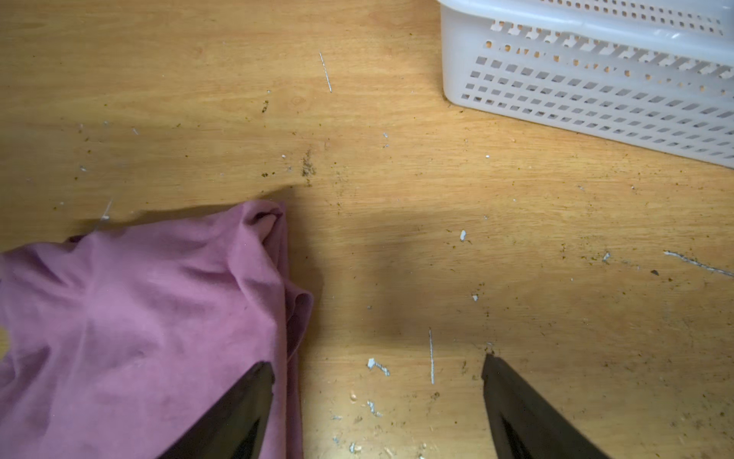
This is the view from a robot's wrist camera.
Query: From the wrist camera view, how far is the white perforated plastic basket @ column 610, row 69 from the fingertips?
Result: approximately 215 millimeters
Query: For the cloth @ column 141, row 314, what's the left/right correction for the gripper?
Result: 146 millimeters to the left
Query: The cloth @ column 141, row 314: still ahead of the fingertips after they advance 100 millimeters in the direction they face?
Result: no
